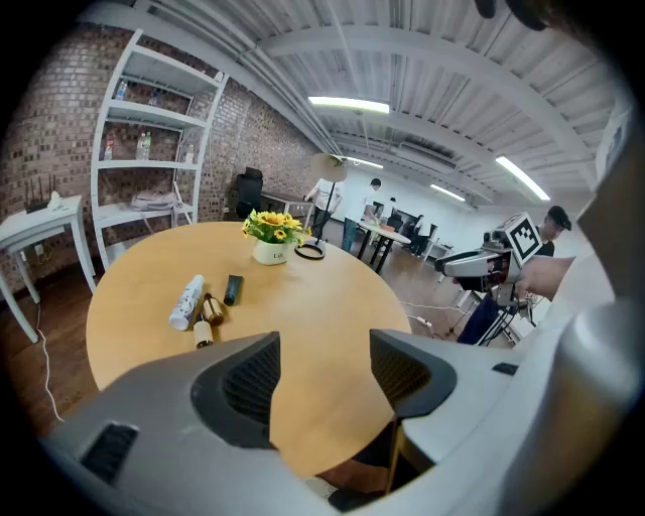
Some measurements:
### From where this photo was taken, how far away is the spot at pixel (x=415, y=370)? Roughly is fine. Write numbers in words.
six centimetres

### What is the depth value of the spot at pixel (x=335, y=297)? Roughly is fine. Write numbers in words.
forty-six centimetres

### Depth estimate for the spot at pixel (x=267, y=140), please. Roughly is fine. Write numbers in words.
two hundred forty-one centimetres

